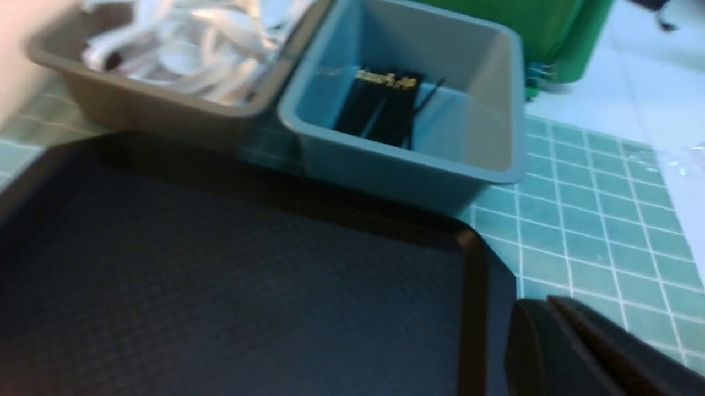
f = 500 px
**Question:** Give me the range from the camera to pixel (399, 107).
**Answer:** ~61.5 cm.

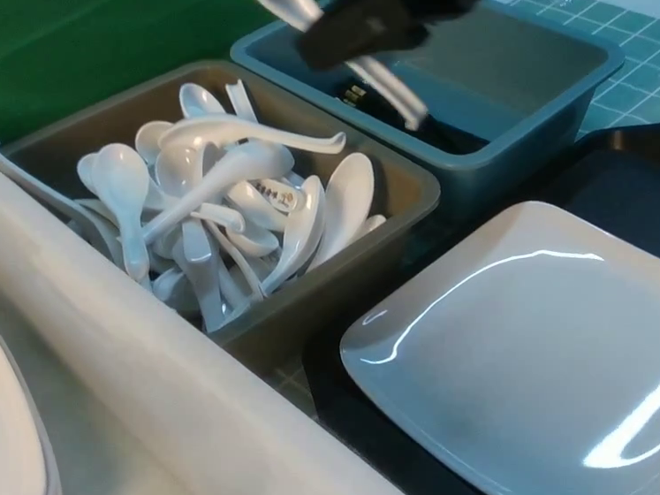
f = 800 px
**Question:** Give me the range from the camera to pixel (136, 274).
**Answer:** ~54.5 cm.

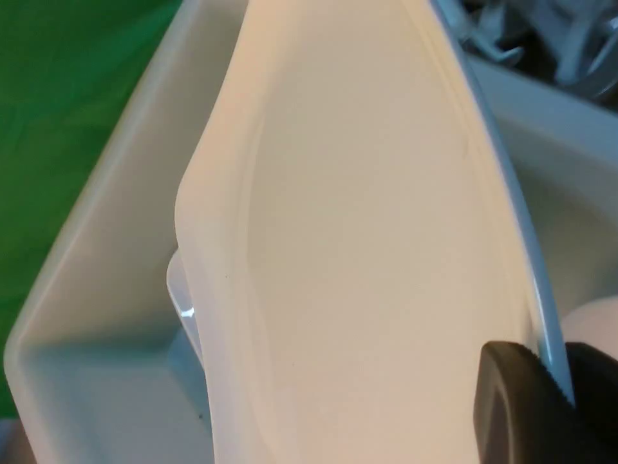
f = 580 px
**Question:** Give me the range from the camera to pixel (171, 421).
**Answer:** ~49.7 cm.

